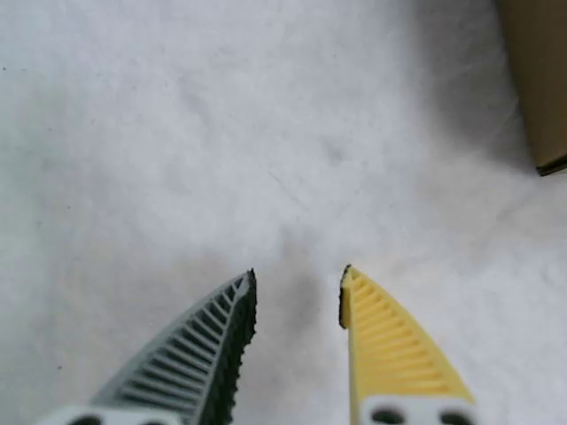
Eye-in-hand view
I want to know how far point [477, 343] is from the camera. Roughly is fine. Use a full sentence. From the viewpoint of this photo, point [477, 343] is 15 centimetres away.
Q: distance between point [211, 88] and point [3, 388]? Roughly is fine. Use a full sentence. The actual distance between point [211, 88] and point [3, 388] is close to 15 centimetres.
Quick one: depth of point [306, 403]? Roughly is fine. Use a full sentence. The picture puts point [306, 403] at a depth of 16 centimetres.
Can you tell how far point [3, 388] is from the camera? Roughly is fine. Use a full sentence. Measured from the camera, point [3, 388] is 16 centimetres away.
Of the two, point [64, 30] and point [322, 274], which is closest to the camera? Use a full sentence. Looking at point [64, 30] and point [322, 274], what sits nearer the lens is point [322, 274].
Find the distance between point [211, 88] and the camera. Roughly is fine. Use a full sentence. Point [211, 88] has a depth from the camera of 18 centimetres.
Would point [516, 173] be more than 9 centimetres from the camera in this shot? yes
